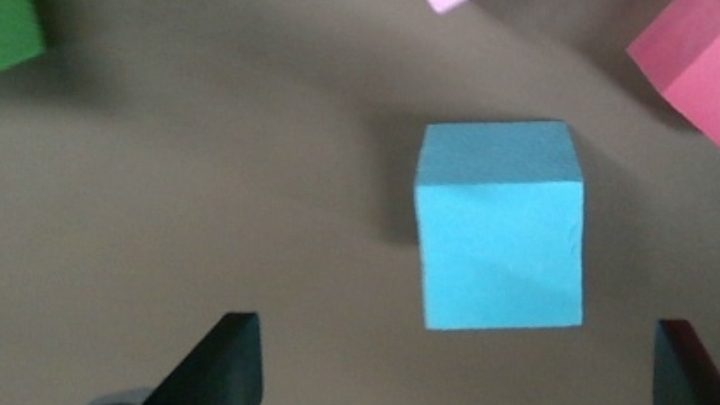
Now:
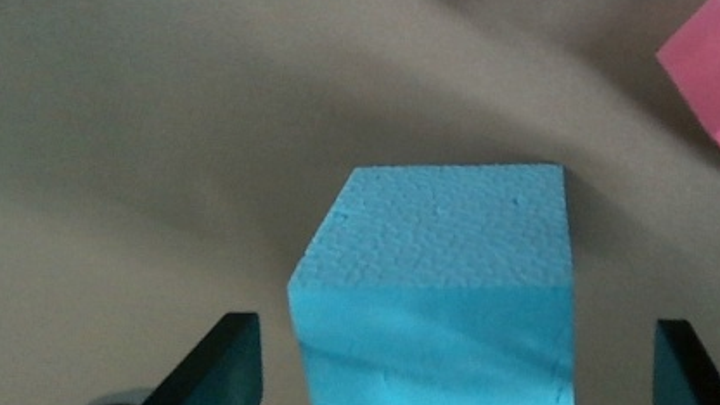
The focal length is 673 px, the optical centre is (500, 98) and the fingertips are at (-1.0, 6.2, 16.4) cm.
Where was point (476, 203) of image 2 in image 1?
[515, 143]
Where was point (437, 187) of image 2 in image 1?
[488, 134]
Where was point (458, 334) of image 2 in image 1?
[511, 214]
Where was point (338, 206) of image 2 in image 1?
[427, 145]
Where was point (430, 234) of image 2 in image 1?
[491, 159]
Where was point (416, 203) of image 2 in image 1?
[477, 143]
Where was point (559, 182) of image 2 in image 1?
[565, 130]
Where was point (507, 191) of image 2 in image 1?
[533, 136]
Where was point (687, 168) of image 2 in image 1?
[644, 123]
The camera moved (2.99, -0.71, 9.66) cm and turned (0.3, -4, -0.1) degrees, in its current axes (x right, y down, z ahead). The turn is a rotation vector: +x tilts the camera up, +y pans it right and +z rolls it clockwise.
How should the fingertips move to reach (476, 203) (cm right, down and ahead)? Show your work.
Match in image 1: (515, 143)
Lens distortion: small
Without the rotation = (515, 143) rotated by (-0.3, 4, 0.1) degrees = (562, 147)
Parallax in x = 562 - 476 = 86 px
Pixels from centre = 562 - 500 = 62 px
Depth = (focal length * move right - pixels from centre * move ahead) / parallax = (673 * 2.99 - 62 * 9.66) / 86 = (2012.27 - 598.92) / 86 = 1413.35 / 86 = 16.4 cm
Right of the camera = (x - centre x) * depth / focal length = (476 - 500) * 16.4 / 673 = -0.6 cm
Down from the camera = (y - centre y) * depth / focal length = (203 - 98) * 16.4 / 673 = 2.6 cm
Offset = (right, down, depth) - fingertips = (-0.6, 2.6, 16.4) - (-1.0, 6.2, 16.4) = (0.4, -3.6, 0.0) cm
Is that point where the fingertips would close? no
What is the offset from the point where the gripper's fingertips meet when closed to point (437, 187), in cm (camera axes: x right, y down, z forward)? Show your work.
Match in image 1: (488, 134)
Lens distortion: small
Without the rotation = (488, 134) rotated by (-0.3, 4, 0.1) degrees = (535, 138)
Parallax in x = 535 - 437 = 98 px
Pixels from centre = 535 - 500 = 35 px
Depth = (focal length * move right - pixels from centre * move ahead) / parallax = (673 * 2.99 - 35 * 9.66) / 98 = (2012.27 - 338.1) / 98 = 1674.17 / 98 = 17.1 cm
Right of the camera = (x - centre x) * depth / focal length = (437 - 500) * 17.1 / 673 = -1.6 cm
Down from the camera = (y - centre y) * depth / focal length = (187 - 98) * 17.1 / 673 = 2.3 cm
Offset = (right, down, depth) - fingertips = (-1.6, 2.3, 17.1) - (-1.0, 6.2, 16.4) = (-0.6, -3.9, 0.7) cm
Is that point where the fingertips would close? no
